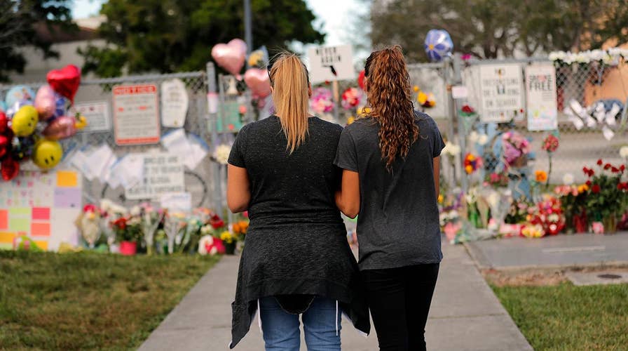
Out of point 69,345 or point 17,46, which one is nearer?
point 69,345

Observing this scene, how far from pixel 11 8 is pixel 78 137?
12.2 m

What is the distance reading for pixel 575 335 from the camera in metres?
5.00

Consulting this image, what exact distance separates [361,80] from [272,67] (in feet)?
17.8

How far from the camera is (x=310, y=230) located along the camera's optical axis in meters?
3.20

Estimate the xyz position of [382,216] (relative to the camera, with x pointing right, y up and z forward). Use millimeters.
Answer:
(278, -167, 3234)

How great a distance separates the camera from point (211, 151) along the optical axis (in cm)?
891

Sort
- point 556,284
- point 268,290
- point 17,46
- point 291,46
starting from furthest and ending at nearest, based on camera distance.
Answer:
point 291,46
point 17,46
point 556,284
point 268,290

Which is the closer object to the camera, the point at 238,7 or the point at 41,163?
the point at 41,163

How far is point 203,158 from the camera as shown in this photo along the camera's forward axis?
8820 mm

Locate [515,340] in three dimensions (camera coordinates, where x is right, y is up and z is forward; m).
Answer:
(1.28, -1.04, 5.04)

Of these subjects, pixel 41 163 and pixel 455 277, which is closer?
pixel 455 277

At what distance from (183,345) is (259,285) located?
2.39 meters

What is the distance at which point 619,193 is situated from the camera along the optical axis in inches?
320

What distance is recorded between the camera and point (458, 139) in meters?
8.88

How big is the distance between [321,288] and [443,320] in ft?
8.75

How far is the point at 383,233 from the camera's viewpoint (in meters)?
3.21

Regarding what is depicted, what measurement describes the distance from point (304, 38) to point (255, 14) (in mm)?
3987

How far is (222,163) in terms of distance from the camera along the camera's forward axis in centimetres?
876

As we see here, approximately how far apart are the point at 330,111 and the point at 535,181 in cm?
239

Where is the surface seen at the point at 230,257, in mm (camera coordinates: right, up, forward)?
(-874, -859, 8359)

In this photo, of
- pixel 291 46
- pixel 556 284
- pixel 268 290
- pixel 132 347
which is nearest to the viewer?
pixel 268 290

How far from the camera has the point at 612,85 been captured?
28.5ft
